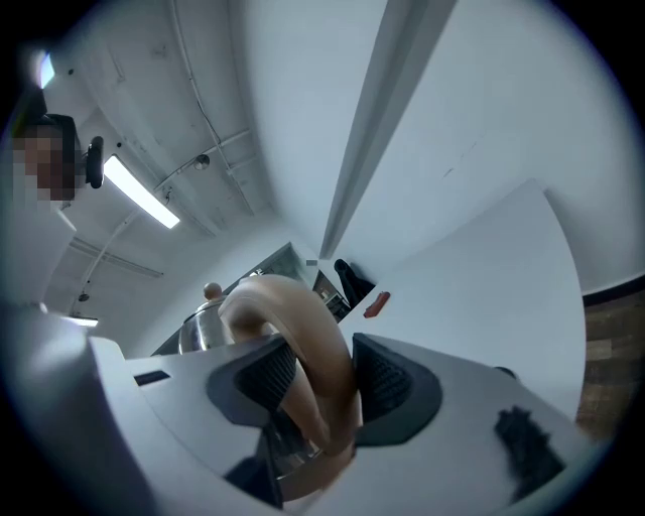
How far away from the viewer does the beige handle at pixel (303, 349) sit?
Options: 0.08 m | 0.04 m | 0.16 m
0.08 m
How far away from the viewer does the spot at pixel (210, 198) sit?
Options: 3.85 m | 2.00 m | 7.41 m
2.00 m
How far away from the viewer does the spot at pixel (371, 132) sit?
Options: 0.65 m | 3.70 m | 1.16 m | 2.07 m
0.65 m
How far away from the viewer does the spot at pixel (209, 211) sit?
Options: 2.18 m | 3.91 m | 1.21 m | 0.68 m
2.18 m
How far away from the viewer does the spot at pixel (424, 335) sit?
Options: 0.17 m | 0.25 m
0.25 m
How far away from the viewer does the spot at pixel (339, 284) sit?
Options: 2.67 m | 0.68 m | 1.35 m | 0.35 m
2.67 m
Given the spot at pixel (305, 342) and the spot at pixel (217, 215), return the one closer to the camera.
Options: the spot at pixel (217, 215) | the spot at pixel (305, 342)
the spot at pixel (305, 342)
